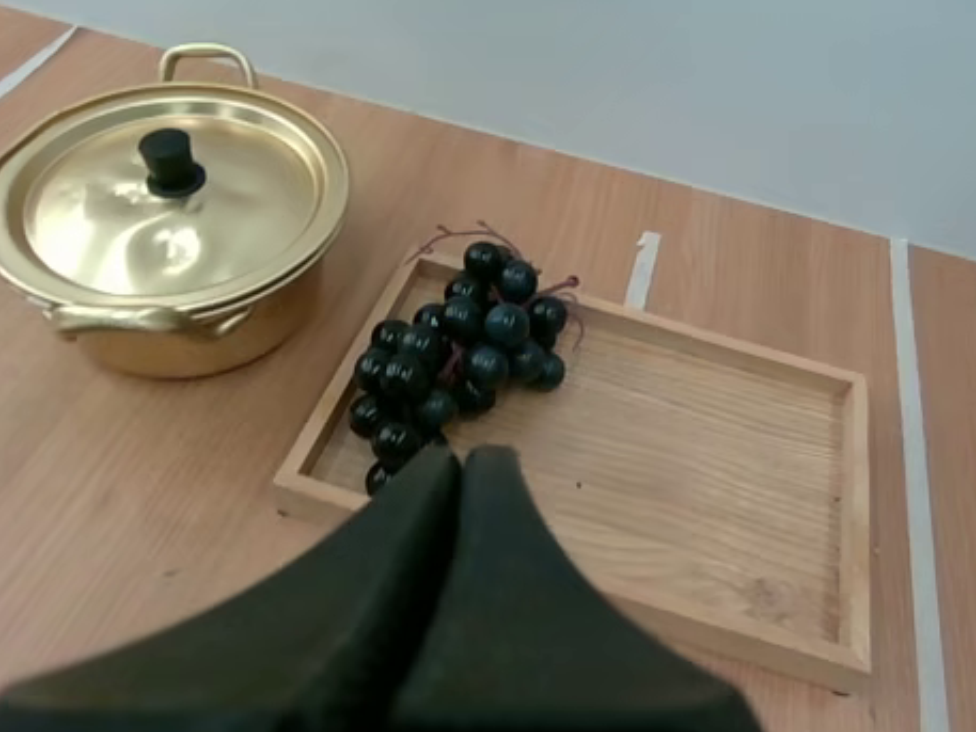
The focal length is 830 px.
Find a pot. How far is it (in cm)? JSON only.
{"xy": [167, 214], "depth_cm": 38.8}
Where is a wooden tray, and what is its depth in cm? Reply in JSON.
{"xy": [695, 464], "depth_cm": 40.9}
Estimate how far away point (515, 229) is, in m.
0.524
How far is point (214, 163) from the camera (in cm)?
41.9
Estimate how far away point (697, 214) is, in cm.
55.6
